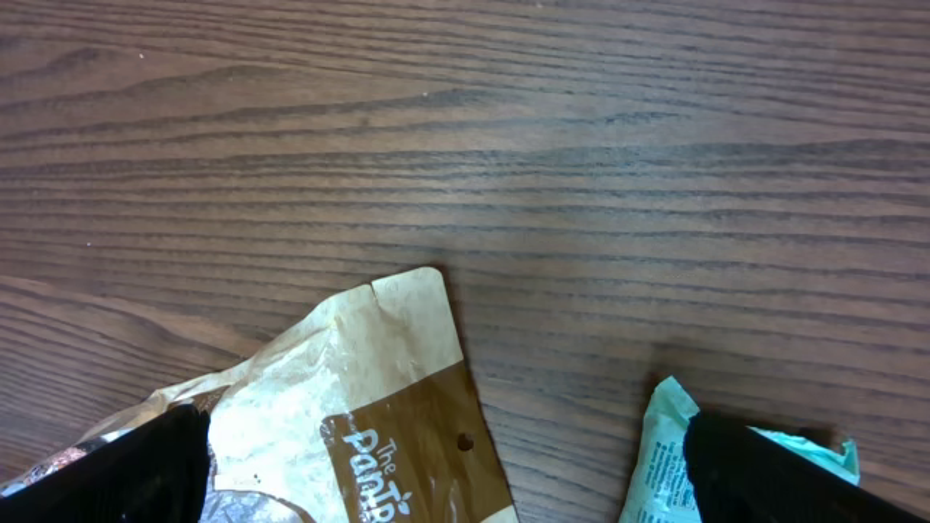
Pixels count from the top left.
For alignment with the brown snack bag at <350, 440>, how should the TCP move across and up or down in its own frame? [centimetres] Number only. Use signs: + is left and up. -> (4.2, -6.7)
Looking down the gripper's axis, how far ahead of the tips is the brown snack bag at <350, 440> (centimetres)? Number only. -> 6.3
